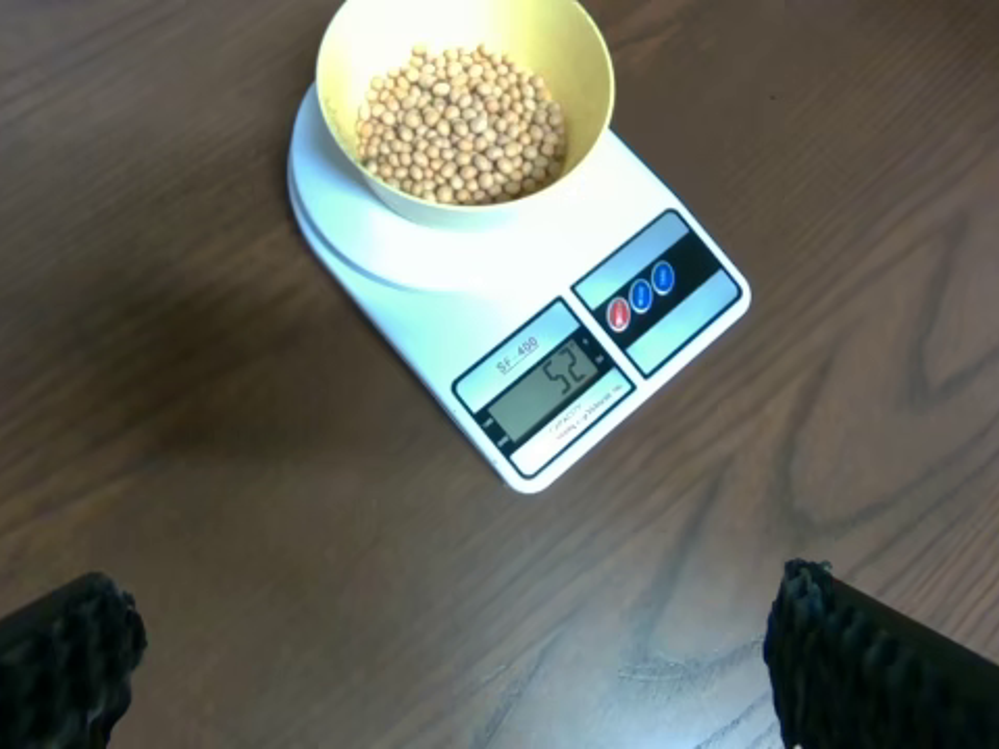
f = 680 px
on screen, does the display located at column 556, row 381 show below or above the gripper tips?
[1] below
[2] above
2
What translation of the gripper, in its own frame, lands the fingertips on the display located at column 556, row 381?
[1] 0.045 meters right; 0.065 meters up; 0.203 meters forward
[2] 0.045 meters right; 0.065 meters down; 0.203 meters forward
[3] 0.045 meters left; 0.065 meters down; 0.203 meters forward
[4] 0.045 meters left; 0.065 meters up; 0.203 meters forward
2
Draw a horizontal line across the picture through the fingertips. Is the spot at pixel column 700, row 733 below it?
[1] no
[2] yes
2
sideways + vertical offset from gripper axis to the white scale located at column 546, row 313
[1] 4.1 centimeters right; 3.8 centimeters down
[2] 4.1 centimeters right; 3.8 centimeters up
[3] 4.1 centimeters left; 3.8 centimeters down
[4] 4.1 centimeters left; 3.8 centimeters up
1
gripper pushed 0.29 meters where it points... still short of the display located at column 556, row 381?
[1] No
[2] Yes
1
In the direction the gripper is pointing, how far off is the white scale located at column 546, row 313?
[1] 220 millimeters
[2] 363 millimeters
1
